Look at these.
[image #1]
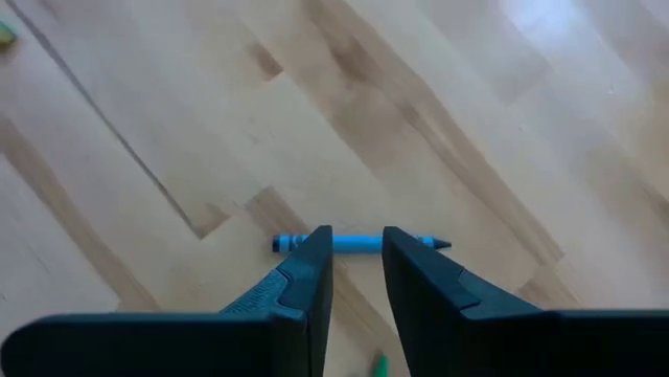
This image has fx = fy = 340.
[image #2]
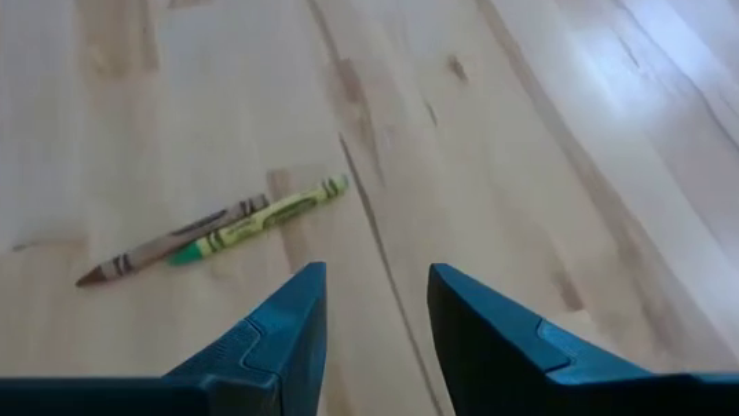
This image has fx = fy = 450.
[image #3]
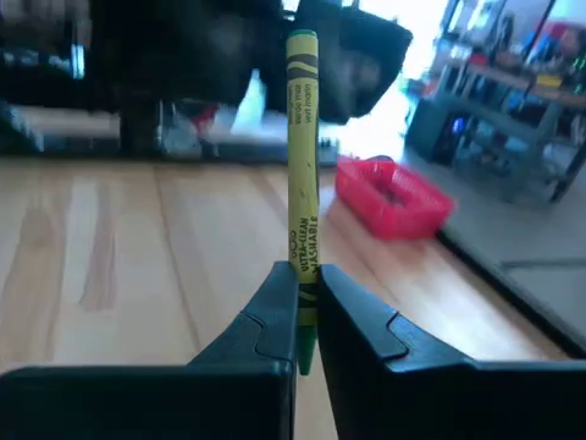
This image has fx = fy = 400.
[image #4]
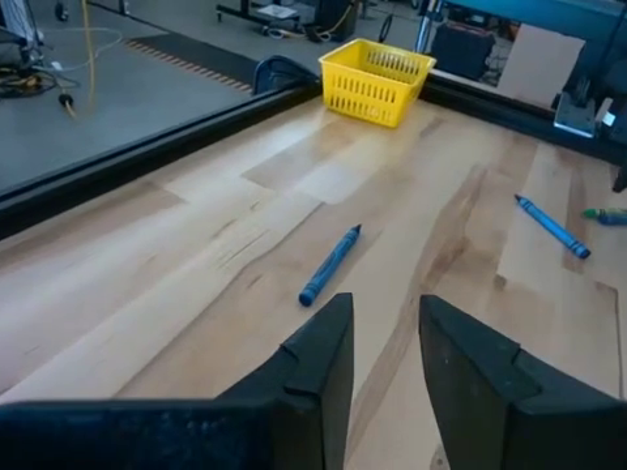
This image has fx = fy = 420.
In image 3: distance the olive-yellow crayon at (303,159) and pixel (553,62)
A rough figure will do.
The distance is about 3712 millimetres.

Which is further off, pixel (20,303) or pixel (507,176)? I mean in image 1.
Pixel (507,176) is further.

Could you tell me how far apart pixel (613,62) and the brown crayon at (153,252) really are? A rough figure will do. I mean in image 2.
My estimate is 297 millimetres.

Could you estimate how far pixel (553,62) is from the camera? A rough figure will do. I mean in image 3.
3043 millimetres or so.

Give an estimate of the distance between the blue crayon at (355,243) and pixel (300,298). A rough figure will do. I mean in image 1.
Just about 113 millimetres.

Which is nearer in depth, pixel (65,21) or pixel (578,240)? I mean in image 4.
Pixel (578,240) is nearer.

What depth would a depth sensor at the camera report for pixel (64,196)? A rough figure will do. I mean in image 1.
I'd estimate 160 millimetres.

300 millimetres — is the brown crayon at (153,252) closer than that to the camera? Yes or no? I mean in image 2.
yes

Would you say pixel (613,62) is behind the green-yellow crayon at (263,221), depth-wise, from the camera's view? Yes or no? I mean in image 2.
yes

